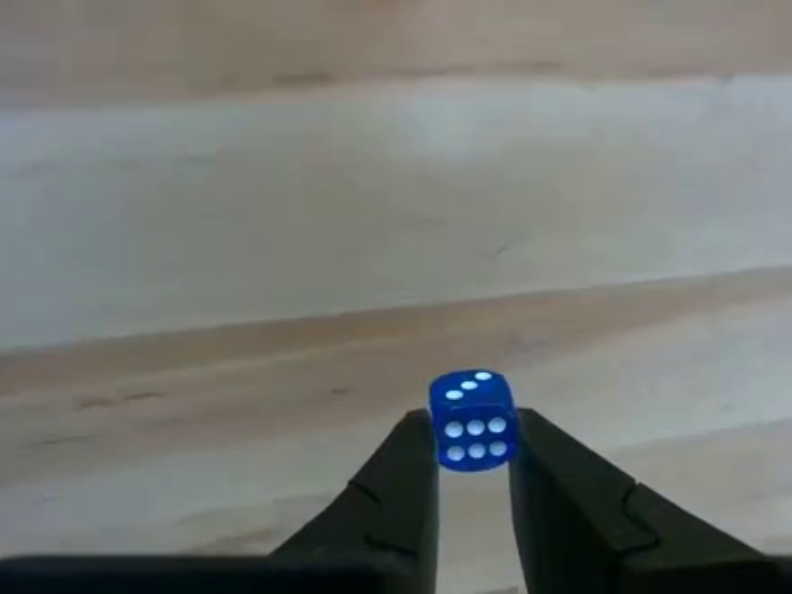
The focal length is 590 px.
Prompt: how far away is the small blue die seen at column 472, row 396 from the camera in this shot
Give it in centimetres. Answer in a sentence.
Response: Seen from the camera, the small blue die seen at column 472, row 396 lies at a depth of 9.9 cm.

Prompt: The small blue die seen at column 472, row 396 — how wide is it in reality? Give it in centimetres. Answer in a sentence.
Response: The small blue die seen at column 472, row 396 measures 1.4 cm across.

